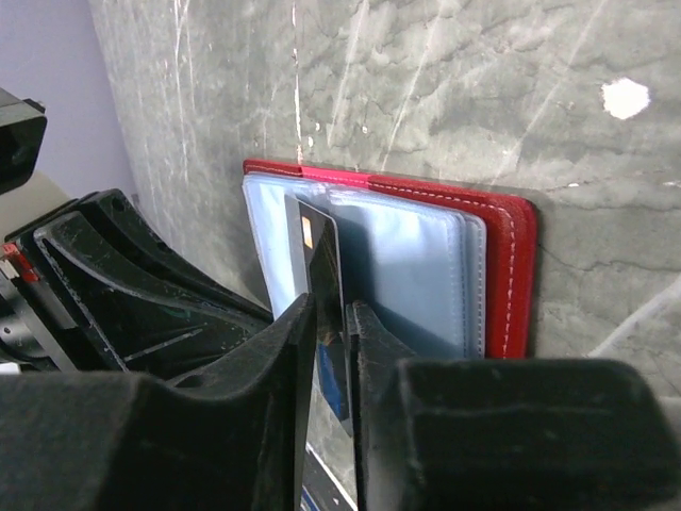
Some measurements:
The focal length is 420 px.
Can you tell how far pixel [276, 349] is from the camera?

3.7in.

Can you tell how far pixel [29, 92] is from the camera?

20.2in.

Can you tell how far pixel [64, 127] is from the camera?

21.5in.

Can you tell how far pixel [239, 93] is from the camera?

8.1in.

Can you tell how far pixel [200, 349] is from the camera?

8.8in.

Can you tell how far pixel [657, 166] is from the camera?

2.8in.

